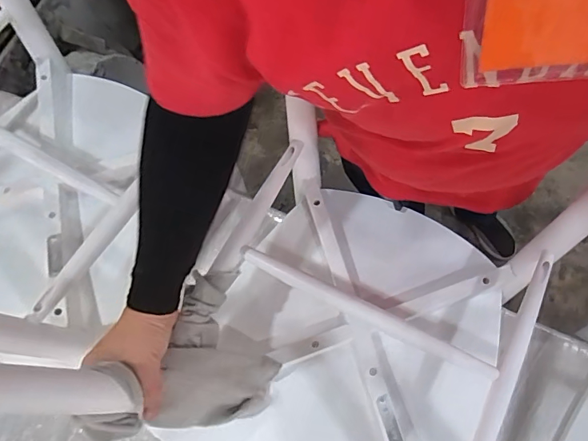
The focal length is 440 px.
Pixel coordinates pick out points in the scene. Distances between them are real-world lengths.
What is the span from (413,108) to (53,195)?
64.1 centimetres

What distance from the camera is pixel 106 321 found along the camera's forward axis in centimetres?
71.7

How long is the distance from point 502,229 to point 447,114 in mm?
1182

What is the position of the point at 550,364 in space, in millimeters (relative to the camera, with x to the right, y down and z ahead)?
(388, 219, 606)

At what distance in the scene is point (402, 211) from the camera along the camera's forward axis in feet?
2.213

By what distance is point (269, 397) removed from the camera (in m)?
0.624

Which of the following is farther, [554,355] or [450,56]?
[554,355]

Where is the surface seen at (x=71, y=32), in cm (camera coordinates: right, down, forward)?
(-51.4, -45.3, 117.3)

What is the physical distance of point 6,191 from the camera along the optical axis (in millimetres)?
760

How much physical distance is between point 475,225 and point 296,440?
37.66 inches

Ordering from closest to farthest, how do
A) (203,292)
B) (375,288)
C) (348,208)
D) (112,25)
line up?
(203,292) < (375,288) < (348,208) < (112,25)

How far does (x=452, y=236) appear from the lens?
2.149 feet

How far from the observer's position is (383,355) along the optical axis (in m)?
0.604

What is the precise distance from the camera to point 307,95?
0.957ft

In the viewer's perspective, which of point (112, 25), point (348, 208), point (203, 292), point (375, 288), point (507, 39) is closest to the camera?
point (507, 39)

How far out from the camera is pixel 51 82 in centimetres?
83.6

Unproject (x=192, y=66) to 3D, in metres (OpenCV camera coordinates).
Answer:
(-0.069, -0.112, 0.337)

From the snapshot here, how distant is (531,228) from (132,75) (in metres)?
1.224

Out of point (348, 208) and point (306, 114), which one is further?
point (348, 208)

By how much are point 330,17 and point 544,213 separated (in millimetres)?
1380

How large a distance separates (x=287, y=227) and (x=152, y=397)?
315 millimetres

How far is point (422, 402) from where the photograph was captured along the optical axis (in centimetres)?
59.1
